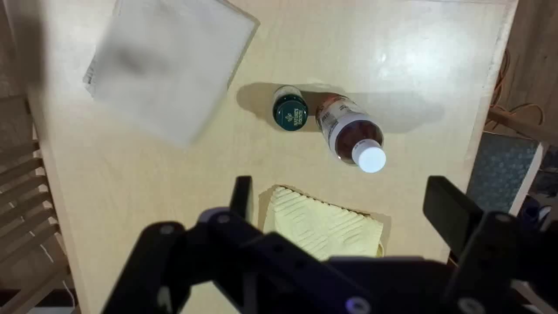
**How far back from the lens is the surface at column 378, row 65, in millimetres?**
500

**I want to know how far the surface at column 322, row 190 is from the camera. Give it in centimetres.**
57.9

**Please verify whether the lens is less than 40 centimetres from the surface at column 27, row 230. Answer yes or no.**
No

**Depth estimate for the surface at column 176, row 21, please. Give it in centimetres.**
46.1

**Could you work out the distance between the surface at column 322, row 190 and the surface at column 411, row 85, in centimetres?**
23.1

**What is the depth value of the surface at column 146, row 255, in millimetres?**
95

